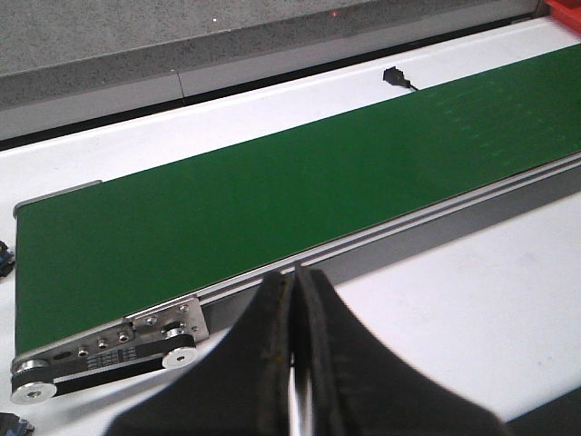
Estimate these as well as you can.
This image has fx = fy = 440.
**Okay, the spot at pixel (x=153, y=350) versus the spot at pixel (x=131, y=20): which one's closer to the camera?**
In this photo, of the spot at pixel (x=153, y=350) and the spot at pixel (x=131, y=20), the one closer to the camera is the spot at pixel (x=153, y=350).

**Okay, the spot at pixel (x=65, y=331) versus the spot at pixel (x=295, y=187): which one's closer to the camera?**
In this photo, of the spot at pixel (x=65, y=331) and the spot at pixel (x=295, y=187), the one closer to the camera is the spot at pixel (x=65, y=331).

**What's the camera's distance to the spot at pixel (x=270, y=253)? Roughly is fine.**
The distance between the lens and the spot at pixel (x=270, y=253) is 0.36 m.

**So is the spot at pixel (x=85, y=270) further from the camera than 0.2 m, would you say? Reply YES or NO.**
YES

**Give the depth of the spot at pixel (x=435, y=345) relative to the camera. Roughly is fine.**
The spot at pixel (x=435, y=345) appears at a camera distance of 0.37 m.

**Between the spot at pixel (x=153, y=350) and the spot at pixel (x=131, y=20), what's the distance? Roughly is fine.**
The spot at pixel (x=153, y=350) and the spot at pixel (x=131, y=20) sit about 0.43 m from each other.

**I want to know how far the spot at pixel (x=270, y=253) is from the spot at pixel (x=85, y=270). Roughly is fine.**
The distance from the spot at pixel (x=270, y=253) to the spot at pixel (x=85, y=270) is 0.15 m.

